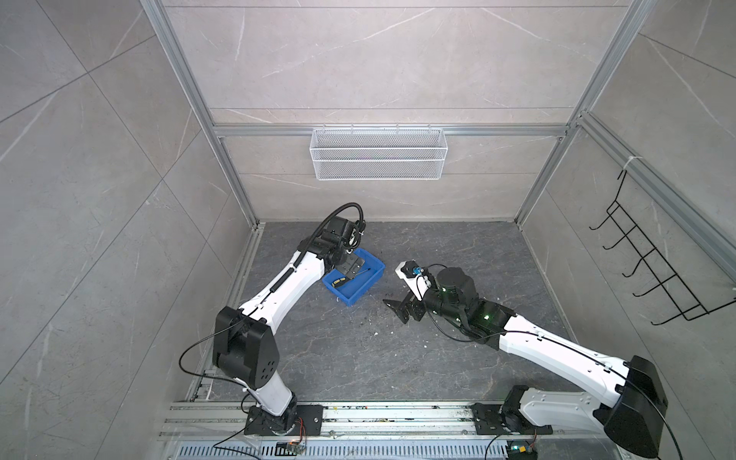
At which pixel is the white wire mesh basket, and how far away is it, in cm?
(334, 158), 95.9 cm
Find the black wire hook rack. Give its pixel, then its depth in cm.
(681, 312), 60.7 cm
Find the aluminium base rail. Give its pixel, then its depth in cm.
(362, 431), 74.0 cm
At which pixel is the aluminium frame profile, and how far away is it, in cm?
(156, 10), 68.9 cm
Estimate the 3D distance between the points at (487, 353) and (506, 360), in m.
0.06
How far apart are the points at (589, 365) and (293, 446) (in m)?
0.69
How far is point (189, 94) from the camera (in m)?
0.83
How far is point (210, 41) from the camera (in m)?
0.76
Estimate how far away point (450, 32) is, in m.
0.74
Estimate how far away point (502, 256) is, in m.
1.12
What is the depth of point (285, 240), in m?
1.17
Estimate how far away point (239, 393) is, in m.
0.79
